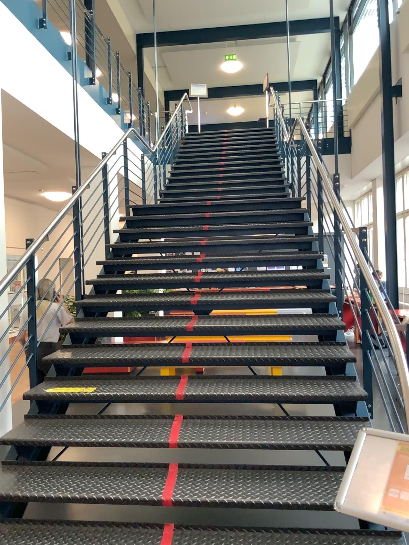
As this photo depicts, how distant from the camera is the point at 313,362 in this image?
313 centimetres

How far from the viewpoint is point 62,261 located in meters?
3.66

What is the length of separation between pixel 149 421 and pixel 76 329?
126 cm

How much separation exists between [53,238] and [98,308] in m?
0.69

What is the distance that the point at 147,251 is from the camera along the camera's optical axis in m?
4.56

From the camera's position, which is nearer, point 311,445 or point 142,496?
point 142,496

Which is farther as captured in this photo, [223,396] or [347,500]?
[223,396]

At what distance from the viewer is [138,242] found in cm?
470

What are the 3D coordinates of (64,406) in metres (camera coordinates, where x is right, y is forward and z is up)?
(-0.91, 2.94, -0.91)

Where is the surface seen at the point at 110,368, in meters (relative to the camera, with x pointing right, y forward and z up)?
(-0.66, 3.24, -0.73)

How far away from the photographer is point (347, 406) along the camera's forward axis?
9.00 ft

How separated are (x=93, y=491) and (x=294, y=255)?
2.85m

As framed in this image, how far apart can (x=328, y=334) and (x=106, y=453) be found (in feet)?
5.73

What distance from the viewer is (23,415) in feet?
9.64

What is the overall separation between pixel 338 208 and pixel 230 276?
1304 millimetres

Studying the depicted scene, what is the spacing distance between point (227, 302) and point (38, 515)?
2.01m

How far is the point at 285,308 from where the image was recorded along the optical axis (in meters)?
3.61

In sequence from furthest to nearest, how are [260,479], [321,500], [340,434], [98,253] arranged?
[98,253] > [340,434] > [260,479] > [321,500]

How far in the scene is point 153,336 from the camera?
348 cm

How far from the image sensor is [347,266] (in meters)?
3.69

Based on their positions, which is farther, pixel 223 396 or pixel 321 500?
pixel 223 396

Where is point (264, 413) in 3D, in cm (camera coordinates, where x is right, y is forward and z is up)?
(37, 279, -90)

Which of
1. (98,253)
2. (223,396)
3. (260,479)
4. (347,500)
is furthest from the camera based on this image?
(98,253)
